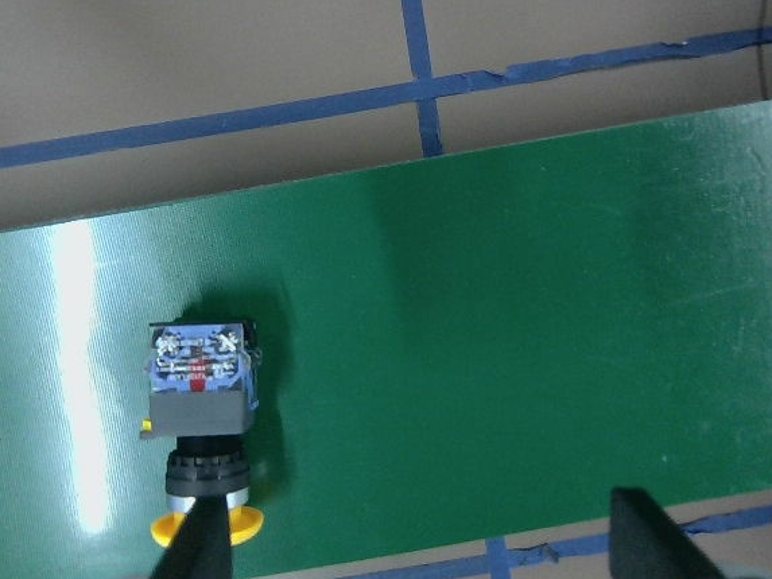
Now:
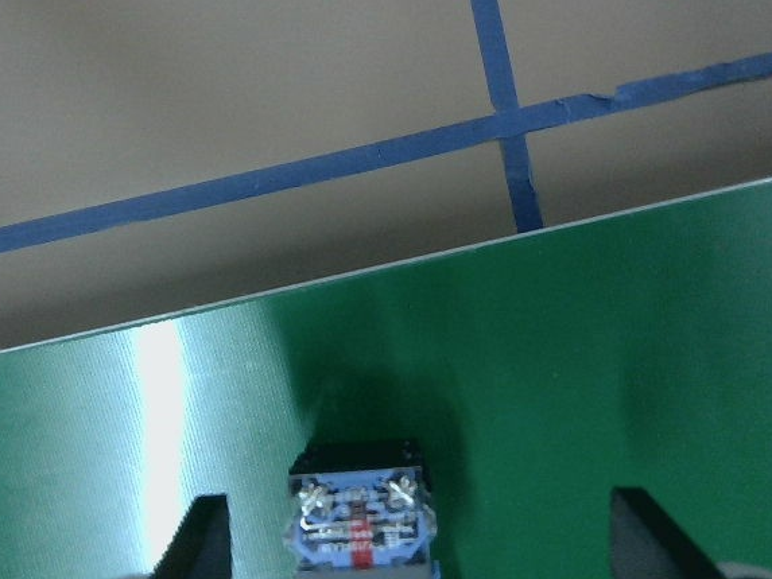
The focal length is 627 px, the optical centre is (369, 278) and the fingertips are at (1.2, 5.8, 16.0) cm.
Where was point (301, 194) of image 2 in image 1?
[256, 134]
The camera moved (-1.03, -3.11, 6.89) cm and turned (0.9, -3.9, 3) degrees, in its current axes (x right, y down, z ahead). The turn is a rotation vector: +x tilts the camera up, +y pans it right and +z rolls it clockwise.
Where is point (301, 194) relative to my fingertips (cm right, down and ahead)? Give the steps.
Same point in image 1: (256, 134)
Lens distortion: small
Without the rotation = (256, 134) rotated by (-0.9, 3.9, -3) degrees = (293, 151)
Parallax in y = 151 - 194 = -43 px
Pixels from centre = 151 - 278 = -127 px
Depth = (focal length * move down - pixels from centre * move ahead) / parallax = (627 * (-3.11) - (-127) * 6.89) / (-43) = (-1949.97 - (-875.03)) / (-43) = -1074.94 / (-43) = 25.0 cm
Right of the camera = (x - centre x) * depth / focal length = (301 - 369) * 25.0 / 627 = -2.7 cm
Down from the camera = (y - centre y) * depth / focal length = (194 - 278) * 25.0 / 627 = -3.3 cm
Offset = (right, down, depth) - fingertips = (-2.7, -3.3, 25.0) - (1.2, 5.8, 16.0) = (-3.9, -9.1, 9.0) cm
Would the fingertips close on that exact spot? no
